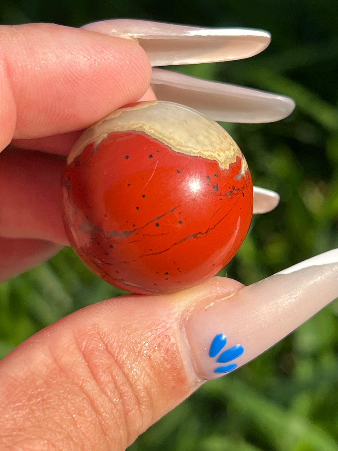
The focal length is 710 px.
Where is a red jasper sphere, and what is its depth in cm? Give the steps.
Position in the image: (157, 197)
Edges: (75, 250), (236, 146)
Span in pixels = sqrt((236 - 75)^2 + (250 - 146)^2) = 192 px
Real span: about 2.6 cm
Depth = focal length * real span / span in pixels = 710 * 2.6 / 192 = 9.6 cm
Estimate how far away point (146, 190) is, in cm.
9.4
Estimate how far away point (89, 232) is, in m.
0.098
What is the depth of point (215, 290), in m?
0.109
